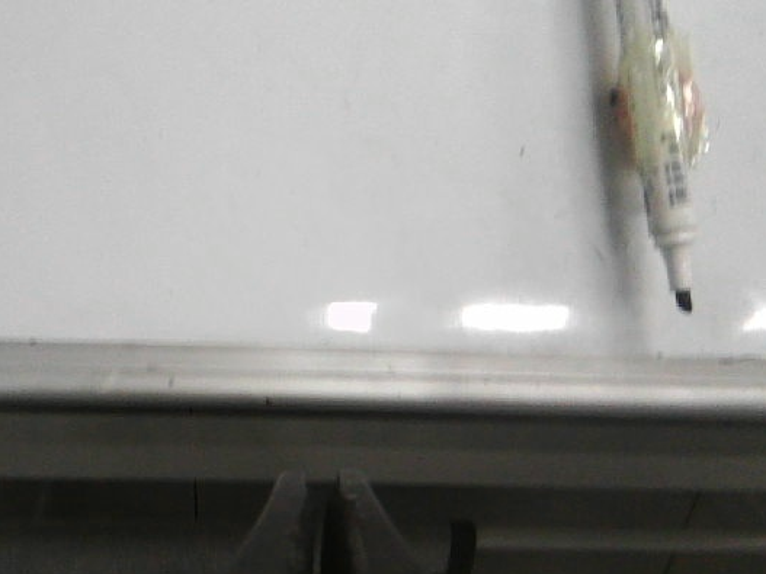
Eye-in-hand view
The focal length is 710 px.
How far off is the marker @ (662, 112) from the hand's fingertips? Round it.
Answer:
19 cm
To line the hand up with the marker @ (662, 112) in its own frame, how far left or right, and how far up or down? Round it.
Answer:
right by 11 cm; up by 5 cm
